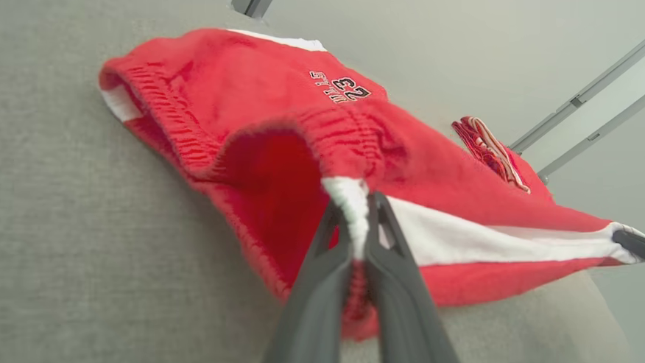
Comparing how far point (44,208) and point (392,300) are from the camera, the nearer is point (392,300).
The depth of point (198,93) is 23.4 centimetres.
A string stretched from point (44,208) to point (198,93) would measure 10.7 centimetres.
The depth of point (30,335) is 13.4 centimetres.
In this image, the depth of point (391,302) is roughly 7.0 centimetres.
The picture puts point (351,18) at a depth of 71.8 centimetres.
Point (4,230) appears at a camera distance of 14.8 centimetres.
